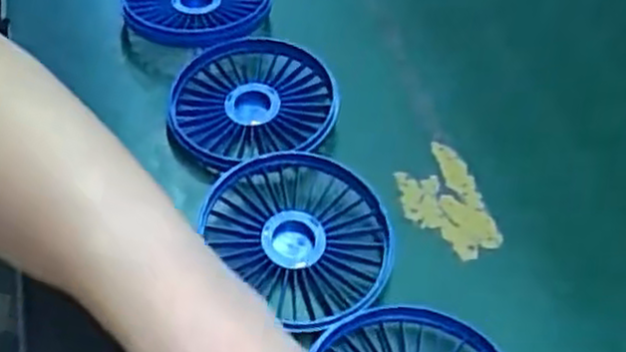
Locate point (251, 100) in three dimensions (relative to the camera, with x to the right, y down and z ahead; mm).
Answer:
(-34, -41, 407)

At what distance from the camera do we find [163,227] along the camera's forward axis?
0.260 metres

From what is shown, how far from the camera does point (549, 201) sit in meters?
0.407

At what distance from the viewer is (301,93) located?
415mm

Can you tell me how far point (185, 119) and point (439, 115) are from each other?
0.456 ft

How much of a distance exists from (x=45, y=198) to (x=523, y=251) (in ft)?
0.753

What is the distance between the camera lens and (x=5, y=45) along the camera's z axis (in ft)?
1.001

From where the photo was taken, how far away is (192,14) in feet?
1.425

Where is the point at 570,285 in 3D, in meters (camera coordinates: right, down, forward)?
(0.118, 0.051, 0.365)

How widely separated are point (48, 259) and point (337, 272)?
137 mm

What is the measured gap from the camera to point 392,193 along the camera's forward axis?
15.25 inches

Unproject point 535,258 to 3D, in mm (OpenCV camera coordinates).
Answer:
(105, 40, 375)

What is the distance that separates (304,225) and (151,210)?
0.342ft

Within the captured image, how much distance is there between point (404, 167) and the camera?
0.397 metres

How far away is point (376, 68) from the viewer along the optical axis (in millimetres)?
454

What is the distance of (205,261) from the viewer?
25.9cm

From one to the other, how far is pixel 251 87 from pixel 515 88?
0.520ft

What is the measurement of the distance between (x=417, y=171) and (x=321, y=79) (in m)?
0.072
